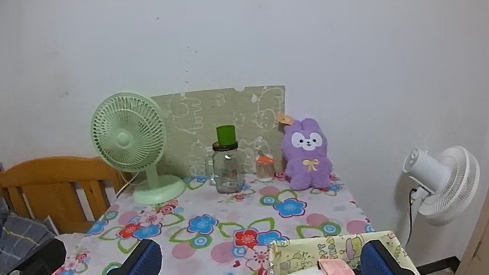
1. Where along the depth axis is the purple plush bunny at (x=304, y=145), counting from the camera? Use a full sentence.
The purple plush bunny at (x=304, y=145) has a depth from the camera of 71.1 cm.
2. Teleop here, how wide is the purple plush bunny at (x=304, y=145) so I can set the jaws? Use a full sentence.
The width of the purple plush bunny at (x=304, y=145) is 12.1 cm.
